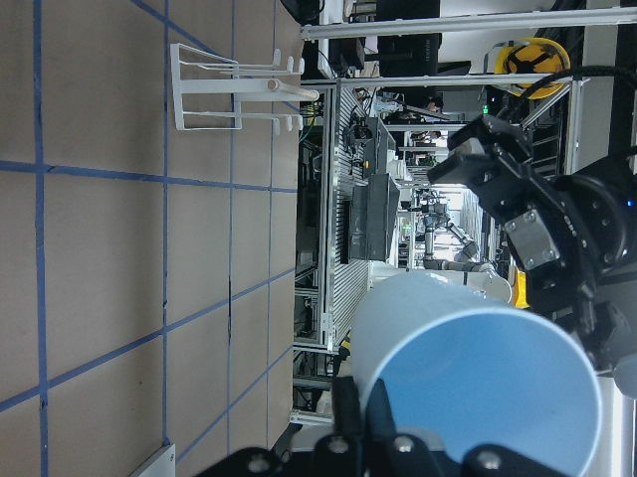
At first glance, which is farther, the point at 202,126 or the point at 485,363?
the point at 202,126

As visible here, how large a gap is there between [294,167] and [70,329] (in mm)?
897

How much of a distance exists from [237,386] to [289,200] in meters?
0.534

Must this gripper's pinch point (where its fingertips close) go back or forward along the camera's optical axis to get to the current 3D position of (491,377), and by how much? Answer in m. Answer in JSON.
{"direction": "forward", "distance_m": 0.029}

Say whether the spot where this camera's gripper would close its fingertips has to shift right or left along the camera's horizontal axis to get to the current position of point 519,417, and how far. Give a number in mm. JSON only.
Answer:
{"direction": "right", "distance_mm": 62}

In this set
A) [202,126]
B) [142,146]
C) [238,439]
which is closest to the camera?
[142,146]

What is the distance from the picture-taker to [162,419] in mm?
746

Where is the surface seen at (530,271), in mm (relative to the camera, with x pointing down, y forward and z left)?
(20, 268, -121)

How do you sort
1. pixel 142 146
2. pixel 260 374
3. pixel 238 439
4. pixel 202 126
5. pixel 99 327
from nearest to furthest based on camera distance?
pixel 99 327
pixel 142 146
pixel 202 126
pixel 238 439
pixel 260 374

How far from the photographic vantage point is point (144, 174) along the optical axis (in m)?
0.664

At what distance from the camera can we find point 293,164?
1.343m

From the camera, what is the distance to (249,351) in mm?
1093

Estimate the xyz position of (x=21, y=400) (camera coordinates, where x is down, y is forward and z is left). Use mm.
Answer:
(172, 480, 316)

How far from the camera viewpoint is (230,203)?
94.5cm

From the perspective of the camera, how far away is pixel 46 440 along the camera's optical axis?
0.515 meters

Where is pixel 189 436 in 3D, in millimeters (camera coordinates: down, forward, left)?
(362, 834, 242)

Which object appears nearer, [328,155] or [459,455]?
[459,455]

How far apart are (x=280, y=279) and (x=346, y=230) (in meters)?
1.041

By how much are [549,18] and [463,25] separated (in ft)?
0.687

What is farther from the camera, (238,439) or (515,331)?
(238,439)

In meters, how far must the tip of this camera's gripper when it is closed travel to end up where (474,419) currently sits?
0.058

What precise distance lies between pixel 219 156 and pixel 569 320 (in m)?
0.745

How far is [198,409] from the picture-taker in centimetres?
86.3

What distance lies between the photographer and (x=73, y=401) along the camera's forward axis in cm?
55.3

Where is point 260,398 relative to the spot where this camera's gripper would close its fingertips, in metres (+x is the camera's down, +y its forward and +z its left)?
(0.356, 1.021, 0.173)

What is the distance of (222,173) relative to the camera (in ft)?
2.974

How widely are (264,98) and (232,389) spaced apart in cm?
61.9
